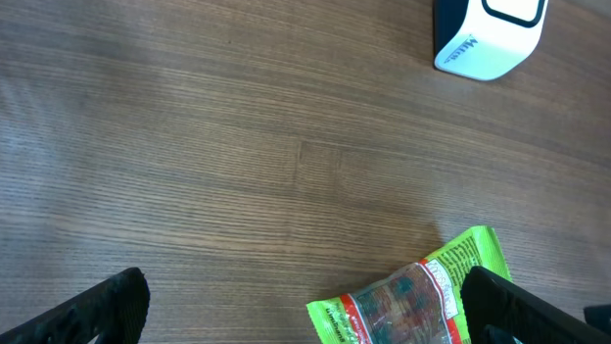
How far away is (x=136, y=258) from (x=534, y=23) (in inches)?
15.58

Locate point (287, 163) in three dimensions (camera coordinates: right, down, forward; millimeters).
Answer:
(-15, -7, 264)

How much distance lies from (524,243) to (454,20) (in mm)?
236

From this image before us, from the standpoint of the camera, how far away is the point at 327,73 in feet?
0.97

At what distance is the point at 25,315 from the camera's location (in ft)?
0.64

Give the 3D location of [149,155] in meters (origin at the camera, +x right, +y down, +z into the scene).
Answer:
(-0.115, -0.012, 0.234)

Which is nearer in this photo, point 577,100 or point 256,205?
point 256,205

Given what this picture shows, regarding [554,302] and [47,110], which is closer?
[47,110]

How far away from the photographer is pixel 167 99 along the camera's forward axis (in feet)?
0.81

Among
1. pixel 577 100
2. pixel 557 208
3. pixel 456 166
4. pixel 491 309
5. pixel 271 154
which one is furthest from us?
pixel 577 100

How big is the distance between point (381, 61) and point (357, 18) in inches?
1.97

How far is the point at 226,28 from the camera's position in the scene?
27.3 cm

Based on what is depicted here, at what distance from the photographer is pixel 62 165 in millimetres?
216

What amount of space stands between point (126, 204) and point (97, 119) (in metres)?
0.07

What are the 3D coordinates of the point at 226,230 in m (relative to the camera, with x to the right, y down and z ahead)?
(-0.059, 0.044, 0.239)

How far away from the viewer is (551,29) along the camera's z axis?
16.16 inches

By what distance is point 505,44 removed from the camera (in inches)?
11.71

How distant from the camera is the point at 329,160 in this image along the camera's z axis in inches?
10.88

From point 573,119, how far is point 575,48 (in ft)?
0.35

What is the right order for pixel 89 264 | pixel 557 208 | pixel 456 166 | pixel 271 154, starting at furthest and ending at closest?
pixel 557 208
pixel 456 166
pixel 271 154
pixel 89 264

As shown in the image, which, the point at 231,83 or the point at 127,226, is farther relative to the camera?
the point at 231,83

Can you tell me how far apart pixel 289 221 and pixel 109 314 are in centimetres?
18.1

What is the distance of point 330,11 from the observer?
30.9cm
